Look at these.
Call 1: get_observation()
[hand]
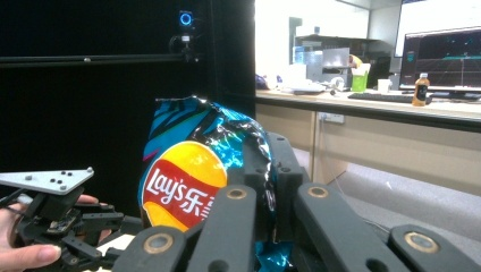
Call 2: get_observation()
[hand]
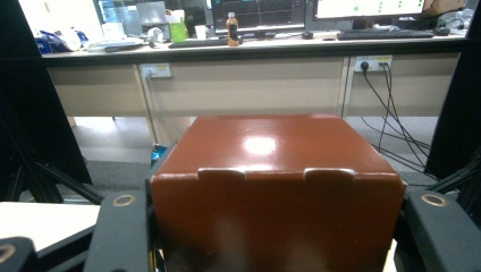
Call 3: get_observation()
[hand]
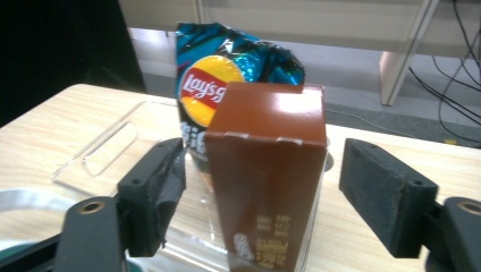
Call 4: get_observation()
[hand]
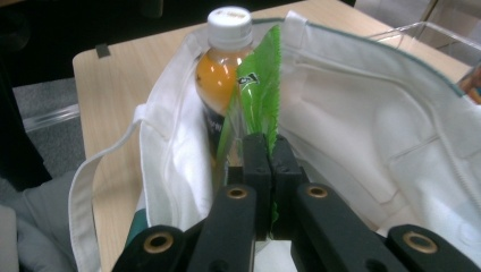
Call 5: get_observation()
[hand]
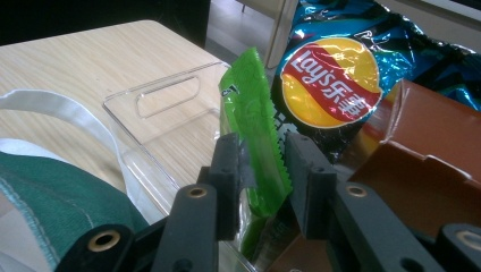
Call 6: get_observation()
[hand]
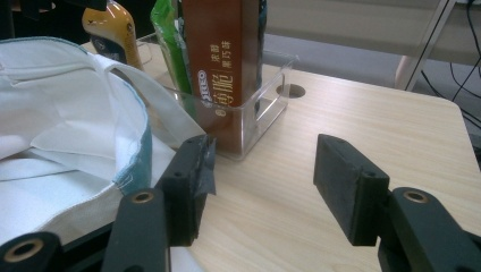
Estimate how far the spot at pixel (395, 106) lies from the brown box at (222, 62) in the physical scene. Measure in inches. 11.8 in
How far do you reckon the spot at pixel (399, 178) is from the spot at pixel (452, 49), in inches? 52.3 in
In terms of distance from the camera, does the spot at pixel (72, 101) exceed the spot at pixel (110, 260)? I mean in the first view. Yes
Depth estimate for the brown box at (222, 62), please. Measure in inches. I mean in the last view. 9.0 in
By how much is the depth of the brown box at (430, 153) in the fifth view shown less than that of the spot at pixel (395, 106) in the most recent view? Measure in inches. 12.5 in
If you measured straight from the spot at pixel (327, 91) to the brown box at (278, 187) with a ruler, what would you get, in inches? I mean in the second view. 54.9 in
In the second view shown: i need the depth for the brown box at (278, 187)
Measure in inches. 2.6 in
